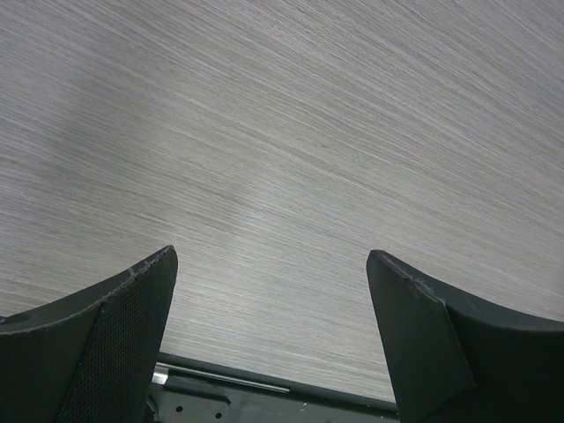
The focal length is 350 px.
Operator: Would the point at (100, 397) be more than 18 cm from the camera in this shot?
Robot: No.
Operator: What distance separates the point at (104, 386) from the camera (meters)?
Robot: About 0.086 m.
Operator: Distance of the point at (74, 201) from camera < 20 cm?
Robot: No.
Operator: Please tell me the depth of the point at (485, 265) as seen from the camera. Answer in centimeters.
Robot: Somewhere near 43.9 cm.
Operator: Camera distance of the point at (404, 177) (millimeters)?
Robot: Close to 389 mm.
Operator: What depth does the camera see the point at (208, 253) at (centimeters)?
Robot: It's about 33.1 cm away.
